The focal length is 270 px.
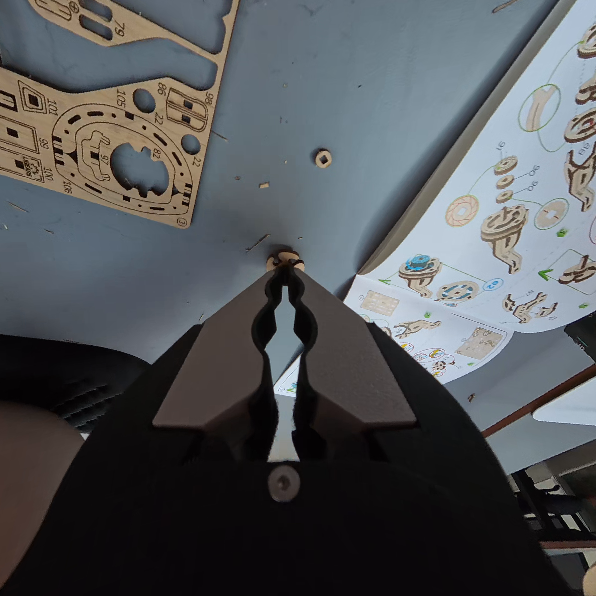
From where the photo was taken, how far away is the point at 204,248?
148 mm

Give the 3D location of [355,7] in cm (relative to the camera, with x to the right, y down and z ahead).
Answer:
(1.9, -9.7, 9.0)

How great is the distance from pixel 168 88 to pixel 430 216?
0.392 feet

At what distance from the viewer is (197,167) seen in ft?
0.383

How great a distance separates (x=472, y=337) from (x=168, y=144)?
0.743ft

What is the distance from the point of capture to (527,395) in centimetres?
28.7

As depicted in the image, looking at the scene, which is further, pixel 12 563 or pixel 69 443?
pixel 69 443

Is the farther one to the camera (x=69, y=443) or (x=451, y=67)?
(x=69, y=443)

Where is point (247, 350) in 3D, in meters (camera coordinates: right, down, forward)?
(-0.016, 0.016, 0.084)

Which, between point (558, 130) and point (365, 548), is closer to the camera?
point (365, 548)

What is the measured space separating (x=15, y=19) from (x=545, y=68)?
0.182 metres

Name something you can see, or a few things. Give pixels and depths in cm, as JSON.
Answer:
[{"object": "punched plywood sheet", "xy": [81, 139], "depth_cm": 10.5}, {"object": "grey table", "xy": [315, 59], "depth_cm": 9.8}, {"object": "loose little washer", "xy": [323, 157], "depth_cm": 12.1}, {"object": "open instruction booklet", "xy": [490, 216], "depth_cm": 13.0}]

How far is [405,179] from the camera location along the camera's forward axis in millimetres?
130

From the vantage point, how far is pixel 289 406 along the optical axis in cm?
28.1

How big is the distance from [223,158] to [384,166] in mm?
73

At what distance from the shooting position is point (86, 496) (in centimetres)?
5.1

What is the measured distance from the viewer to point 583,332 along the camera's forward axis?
0.641 feet

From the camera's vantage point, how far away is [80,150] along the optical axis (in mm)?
107
